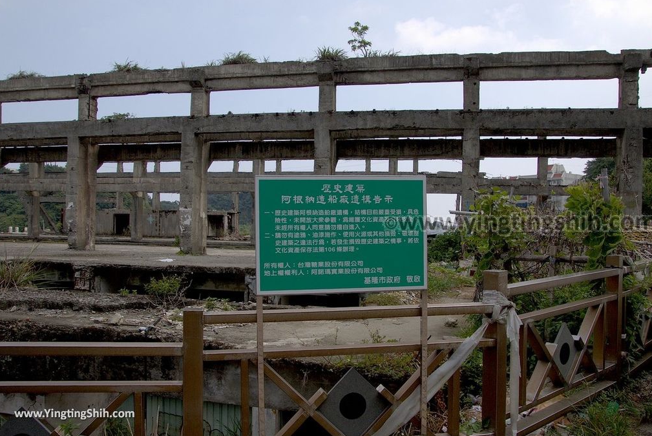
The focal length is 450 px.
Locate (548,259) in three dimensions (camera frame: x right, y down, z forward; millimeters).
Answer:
(2911, 544, 5887)

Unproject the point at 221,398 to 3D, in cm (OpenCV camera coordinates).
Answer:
(-111, 193, 484)

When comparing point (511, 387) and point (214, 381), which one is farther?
point (214, 381)

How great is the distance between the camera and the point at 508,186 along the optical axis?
1952 centimetres

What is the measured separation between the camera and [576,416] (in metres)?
3.41

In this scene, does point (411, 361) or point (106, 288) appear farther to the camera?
point (106, 288)

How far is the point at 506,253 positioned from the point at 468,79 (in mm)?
7980

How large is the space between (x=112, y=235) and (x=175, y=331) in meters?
22.5

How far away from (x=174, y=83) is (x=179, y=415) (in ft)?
35.5

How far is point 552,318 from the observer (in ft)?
17.5

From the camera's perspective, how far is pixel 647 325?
15.4 ft

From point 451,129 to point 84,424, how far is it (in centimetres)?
1114

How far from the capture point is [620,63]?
37.8ft

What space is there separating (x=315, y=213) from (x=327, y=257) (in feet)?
0.79

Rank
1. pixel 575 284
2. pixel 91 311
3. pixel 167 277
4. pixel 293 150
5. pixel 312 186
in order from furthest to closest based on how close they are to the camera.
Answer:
1. pixel 293 150
2. pixel 167 277
3. pixel 91 311
4. pixel 575 284
5. pixel 312 186

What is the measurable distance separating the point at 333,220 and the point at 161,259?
10160 millimetres

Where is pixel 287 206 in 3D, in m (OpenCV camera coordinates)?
(-0.20, -0.06, 2.37)

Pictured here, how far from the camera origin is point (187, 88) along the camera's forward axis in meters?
13.6

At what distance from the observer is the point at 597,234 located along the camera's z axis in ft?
15.8

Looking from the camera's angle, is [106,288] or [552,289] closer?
[552,289]

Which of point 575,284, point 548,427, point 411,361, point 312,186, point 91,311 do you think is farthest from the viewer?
point 91,311

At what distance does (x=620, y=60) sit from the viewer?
37.6 ft

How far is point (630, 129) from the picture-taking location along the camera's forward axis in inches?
438
